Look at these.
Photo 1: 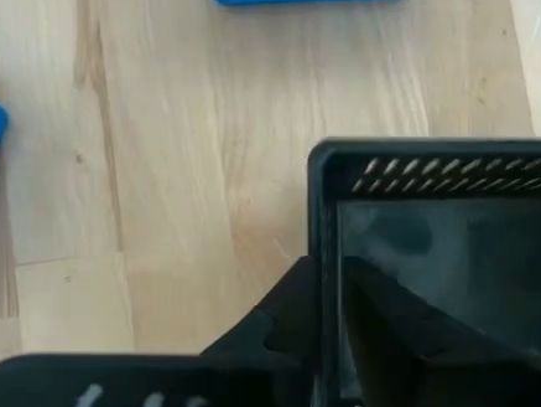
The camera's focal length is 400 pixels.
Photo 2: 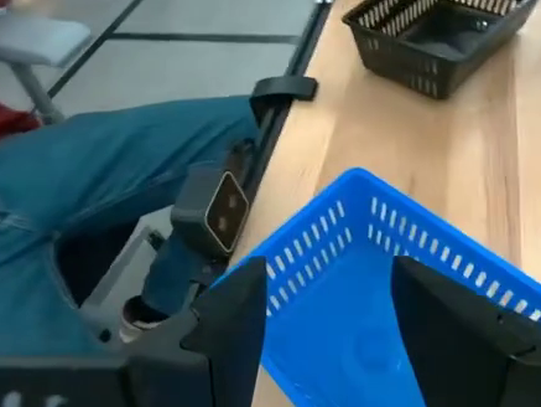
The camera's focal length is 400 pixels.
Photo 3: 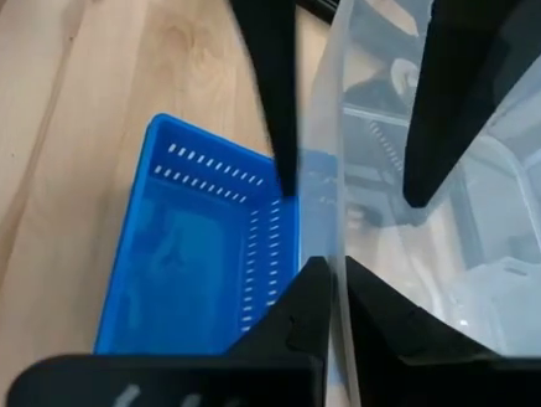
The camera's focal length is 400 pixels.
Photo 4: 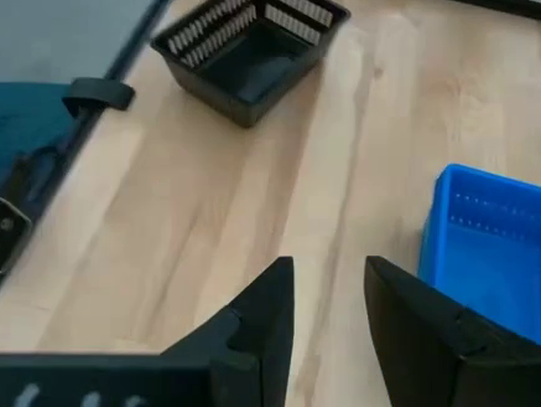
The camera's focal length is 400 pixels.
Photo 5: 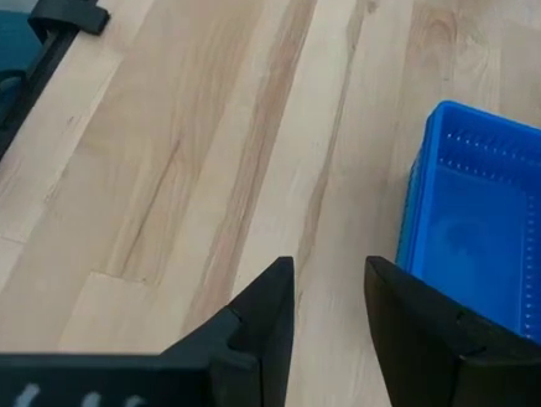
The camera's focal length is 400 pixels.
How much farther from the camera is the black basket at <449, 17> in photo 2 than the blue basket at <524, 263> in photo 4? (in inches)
3.4 inches
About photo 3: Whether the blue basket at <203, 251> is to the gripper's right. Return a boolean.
False
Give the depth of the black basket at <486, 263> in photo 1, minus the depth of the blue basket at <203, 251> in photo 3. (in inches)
-5.2 inches
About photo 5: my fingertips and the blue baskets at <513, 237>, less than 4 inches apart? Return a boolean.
False
